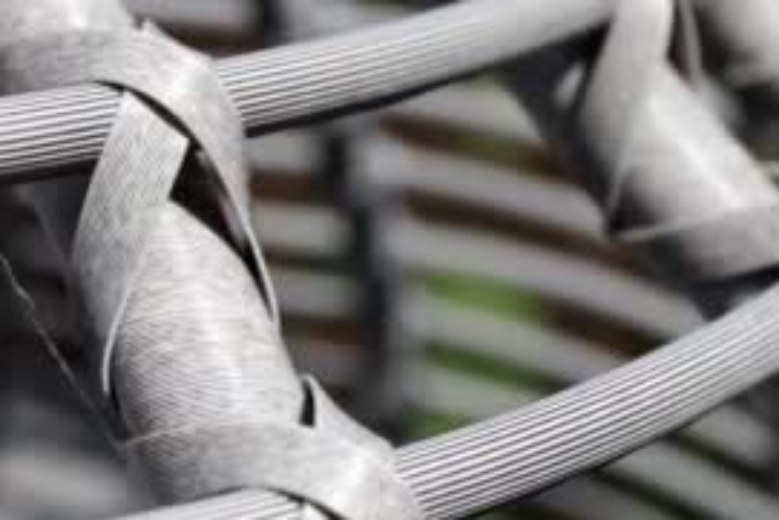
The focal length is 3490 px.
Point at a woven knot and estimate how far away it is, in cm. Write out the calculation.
Position in the image: (133, 153)
Opposite edges: (102, 33), (110, 392)
Size in pixels = sqrt((110 - 102)**2 + (392 - 33)**2) = 359 px
Physical size ~ 4.2 cm
Distance = focal length * physical size / size in pixels = 3490 * 4.2 / 359 = 40.8 cm
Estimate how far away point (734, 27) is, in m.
0.473
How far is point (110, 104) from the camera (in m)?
0.405
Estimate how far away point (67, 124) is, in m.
0.402
